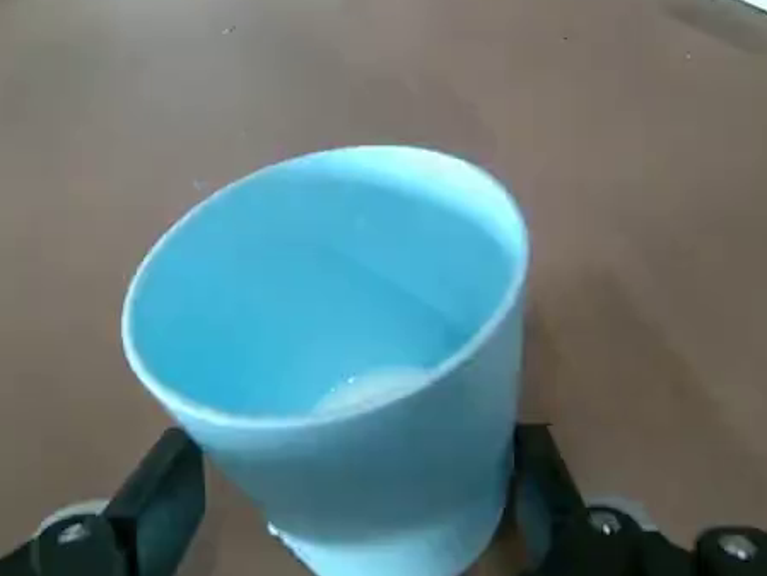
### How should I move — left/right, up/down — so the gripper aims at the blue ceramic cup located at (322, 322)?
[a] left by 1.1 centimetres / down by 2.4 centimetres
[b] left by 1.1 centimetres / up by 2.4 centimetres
b

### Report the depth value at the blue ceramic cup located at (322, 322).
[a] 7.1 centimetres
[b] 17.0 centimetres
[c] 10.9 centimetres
b

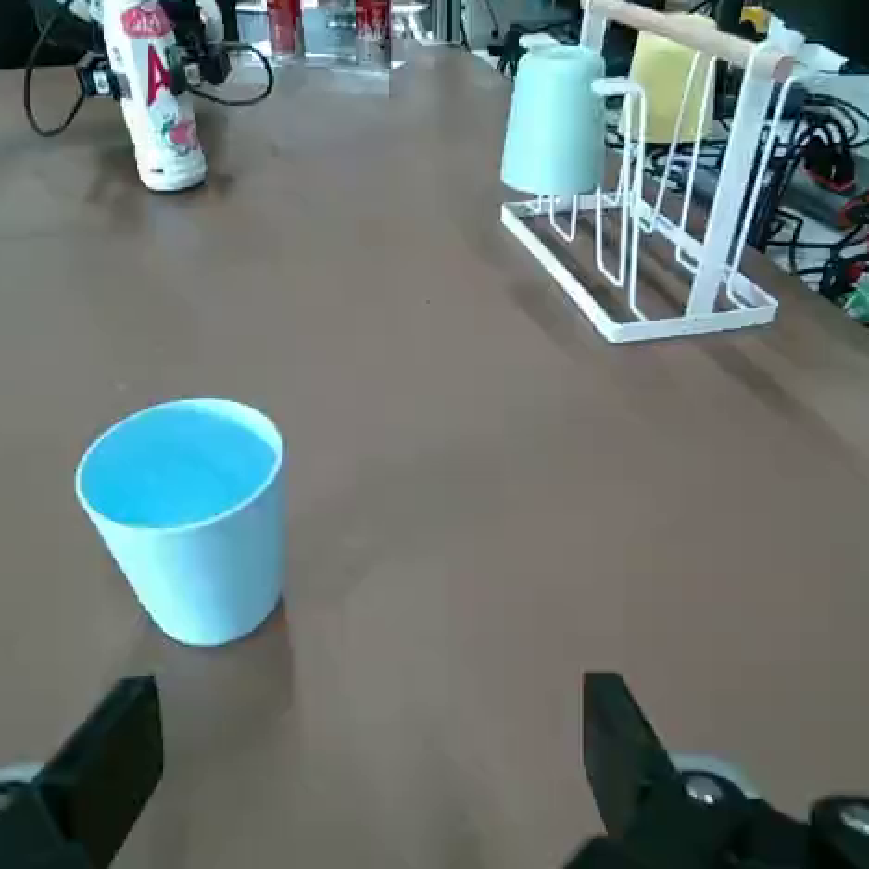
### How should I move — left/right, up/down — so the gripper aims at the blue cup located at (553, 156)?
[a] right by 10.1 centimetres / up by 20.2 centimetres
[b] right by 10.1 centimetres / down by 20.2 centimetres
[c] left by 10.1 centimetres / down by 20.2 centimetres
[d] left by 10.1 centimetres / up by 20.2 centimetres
a

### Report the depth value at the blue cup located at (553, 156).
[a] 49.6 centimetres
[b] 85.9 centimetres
a

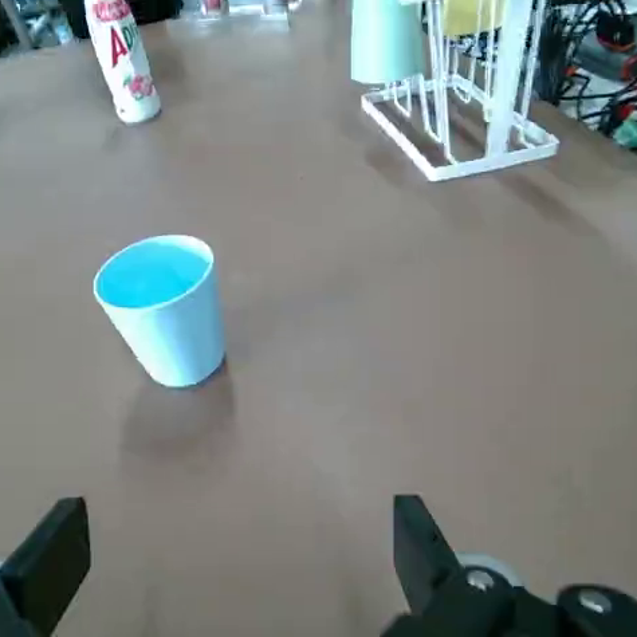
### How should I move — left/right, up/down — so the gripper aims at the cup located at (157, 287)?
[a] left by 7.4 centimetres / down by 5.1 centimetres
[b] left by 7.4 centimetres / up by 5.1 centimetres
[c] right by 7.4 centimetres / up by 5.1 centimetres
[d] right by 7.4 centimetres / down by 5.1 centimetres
b

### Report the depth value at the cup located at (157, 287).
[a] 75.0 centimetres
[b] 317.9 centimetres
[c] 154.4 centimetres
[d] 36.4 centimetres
d

